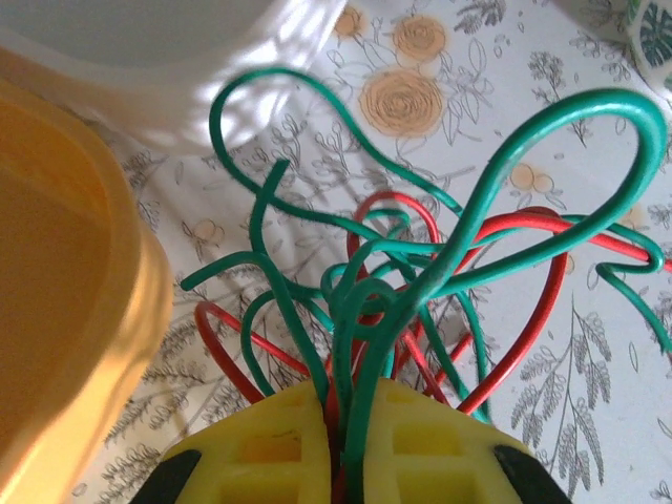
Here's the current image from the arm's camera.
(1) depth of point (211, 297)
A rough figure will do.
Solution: roughly 162 millimeters
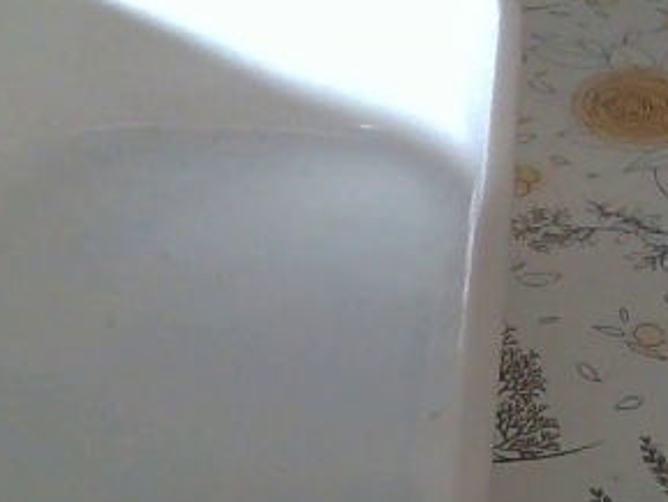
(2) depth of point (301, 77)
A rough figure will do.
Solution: roughly 269 millimeters
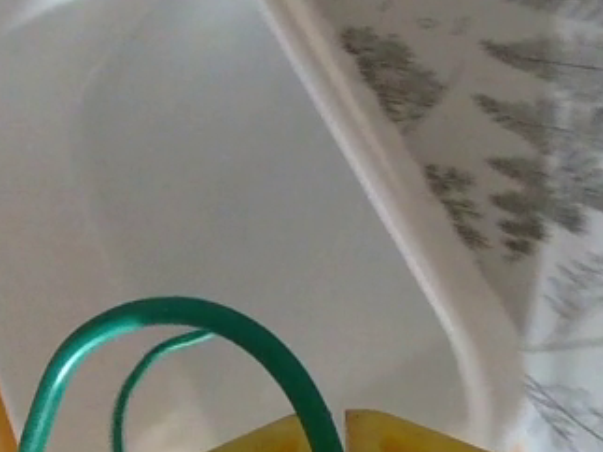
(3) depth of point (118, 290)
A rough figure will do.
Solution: roughly 314 millimeters
